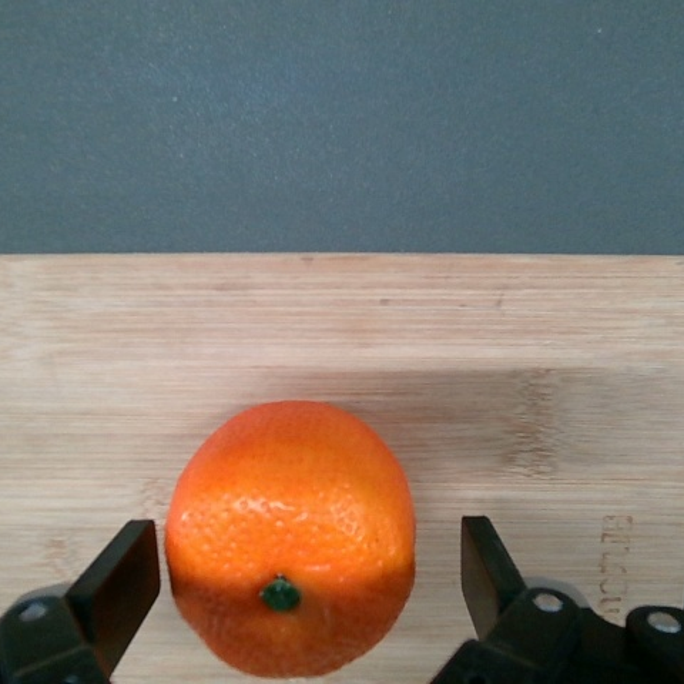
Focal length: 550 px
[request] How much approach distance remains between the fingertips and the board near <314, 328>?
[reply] The axial distance from the jaws to the board near <314, 328> is 1.6cm.
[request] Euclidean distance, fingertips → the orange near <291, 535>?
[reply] The orange near <291, 535> sits 4.8cm from the gripper's fingertips.
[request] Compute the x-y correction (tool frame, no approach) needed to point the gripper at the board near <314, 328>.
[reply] Getting the TCP in line with the board near <314, 328> takes 0.0cm to the right and 6.7cm up.
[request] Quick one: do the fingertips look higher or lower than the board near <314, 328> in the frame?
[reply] The fingertips are lower in the frame.
